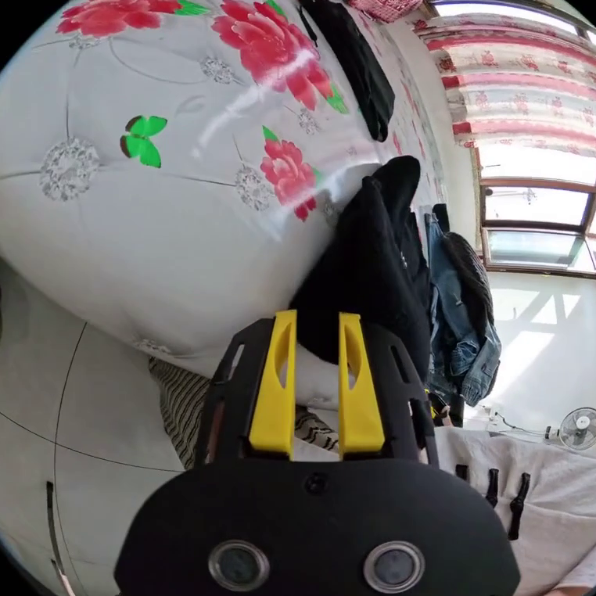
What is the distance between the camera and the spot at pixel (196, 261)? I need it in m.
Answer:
I'd estimate 0.121m.
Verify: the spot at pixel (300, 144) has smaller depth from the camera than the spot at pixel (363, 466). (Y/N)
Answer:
N
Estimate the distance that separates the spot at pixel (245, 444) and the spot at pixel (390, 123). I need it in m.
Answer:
Best guess: 0.737m.
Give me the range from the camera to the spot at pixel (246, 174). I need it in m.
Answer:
Around 0.144m.
